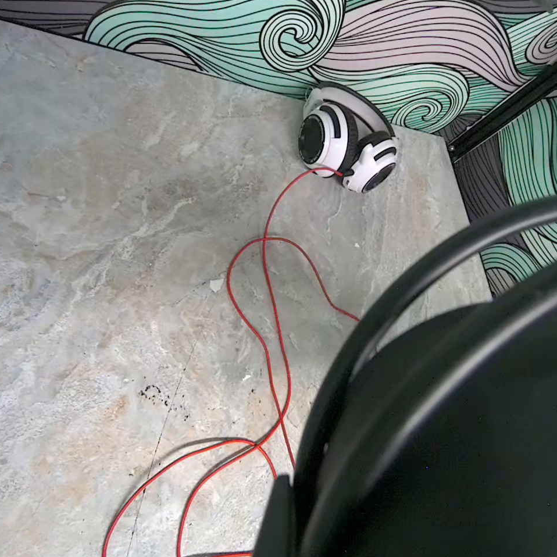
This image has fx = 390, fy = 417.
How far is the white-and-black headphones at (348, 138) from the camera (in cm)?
58.3
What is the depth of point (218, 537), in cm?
40.3
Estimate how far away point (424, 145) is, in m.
0.820
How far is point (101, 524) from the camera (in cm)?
35.9
